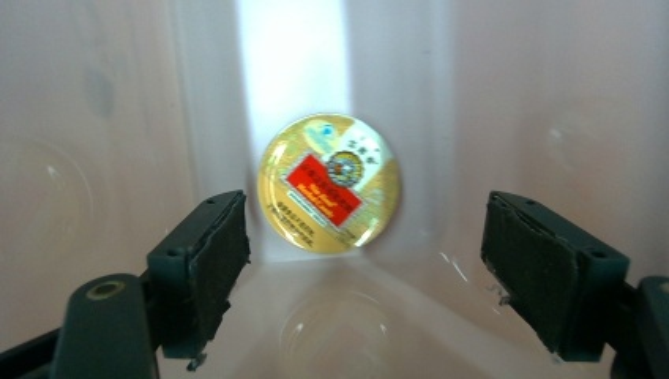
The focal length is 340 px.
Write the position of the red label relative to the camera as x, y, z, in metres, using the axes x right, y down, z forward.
(0.000, 0.005, 0.168)
